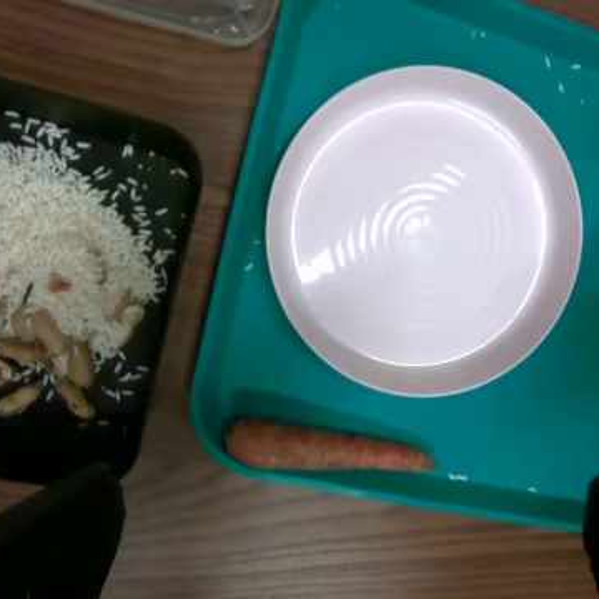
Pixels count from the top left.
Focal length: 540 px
> You're trying to reach the white bowl near [426, 222]. Move left or right? Reply in plain English.
Easy: right.
> Determine the axial distance between the fingertips and the white bowl near [426, 222]. Reply in plain English.
9.6 inches from the fingertips.
